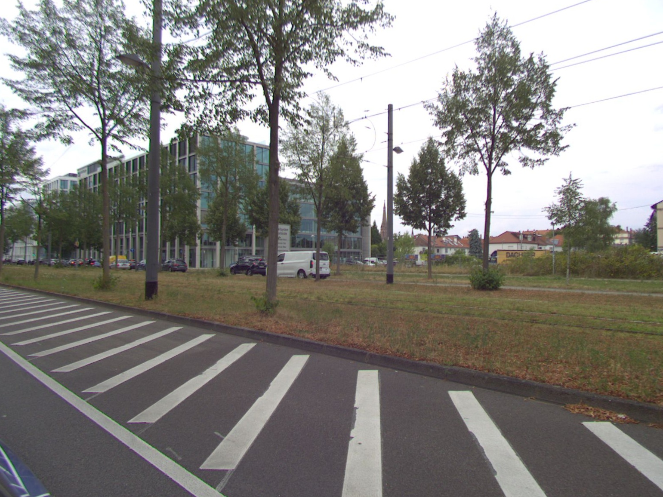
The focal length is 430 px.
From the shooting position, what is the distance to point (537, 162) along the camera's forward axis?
16463mm

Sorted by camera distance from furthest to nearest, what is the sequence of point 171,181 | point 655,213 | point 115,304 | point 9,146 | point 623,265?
point 655,213
point 171,181
point 623,265
point 9,146
point 115,304

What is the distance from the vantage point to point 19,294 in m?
18.0

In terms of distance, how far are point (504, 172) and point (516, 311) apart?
30.4ft

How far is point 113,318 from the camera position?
10.4 meters

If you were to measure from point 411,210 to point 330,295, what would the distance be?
18677 mm

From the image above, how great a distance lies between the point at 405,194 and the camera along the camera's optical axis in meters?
32.4

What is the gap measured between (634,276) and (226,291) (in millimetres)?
30440

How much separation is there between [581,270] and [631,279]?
6332mm

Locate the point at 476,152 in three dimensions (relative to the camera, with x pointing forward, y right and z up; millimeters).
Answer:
(19805, 6799, 4349)

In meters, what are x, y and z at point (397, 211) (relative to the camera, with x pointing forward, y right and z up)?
(32.91, 5.13, 2.78)

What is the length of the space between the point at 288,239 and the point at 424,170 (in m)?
15.8

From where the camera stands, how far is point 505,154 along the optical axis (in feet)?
57.6

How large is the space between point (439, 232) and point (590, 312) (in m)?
24.9

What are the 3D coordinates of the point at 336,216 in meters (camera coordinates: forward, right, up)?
(39.43, 0.51, 2.87)

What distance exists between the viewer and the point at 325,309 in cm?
1091

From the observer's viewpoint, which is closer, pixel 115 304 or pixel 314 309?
pixel 314 309

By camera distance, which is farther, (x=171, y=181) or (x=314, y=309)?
(x=171, y=181)

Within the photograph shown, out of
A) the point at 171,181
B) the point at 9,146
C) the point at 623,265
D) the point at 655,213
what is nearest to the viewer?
the point at 9,146

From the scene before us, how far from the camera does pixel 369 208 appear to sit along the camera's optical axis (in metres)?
38.1

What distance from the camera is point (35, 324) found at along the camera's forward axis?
9590 mm

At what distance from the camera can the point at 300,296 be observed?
552 inches

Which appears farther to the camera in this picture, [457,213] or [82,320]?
[457,213]
